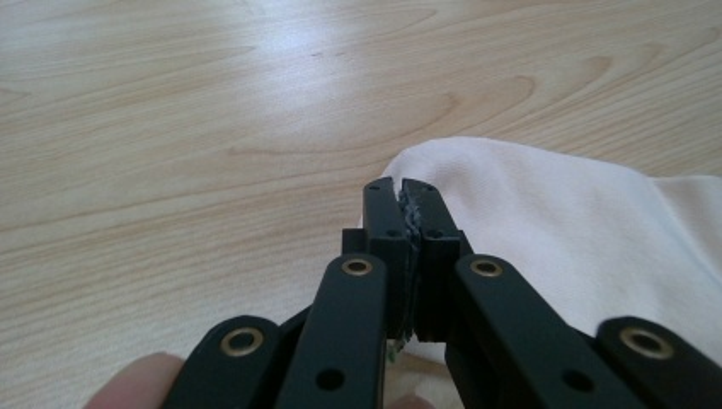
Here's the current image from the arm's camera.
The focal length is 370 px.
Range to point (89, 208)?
12.2 centimetres
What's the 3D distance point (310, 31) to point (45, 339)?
15.8 centimetres
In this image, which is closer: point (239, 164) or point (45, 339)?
point (45, 339)
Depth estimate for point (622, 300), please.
10.6 centimetres
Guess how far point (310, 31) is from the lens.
18.0 centimetres
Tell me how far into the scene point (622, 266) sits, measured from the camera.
11.3 centimetres
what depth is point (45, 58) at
15.6 centimetres
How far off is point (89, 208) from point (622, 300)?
16.8 centimetres
